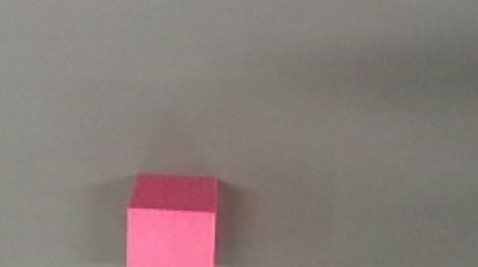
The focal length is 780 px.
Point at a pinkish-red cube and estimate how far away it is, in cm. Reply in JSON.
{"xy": [171, 219], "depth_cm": 53.7}
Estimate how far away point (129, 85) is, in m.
0.57
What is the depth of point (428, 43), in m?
0.56
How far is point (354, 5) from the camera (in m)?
0.56
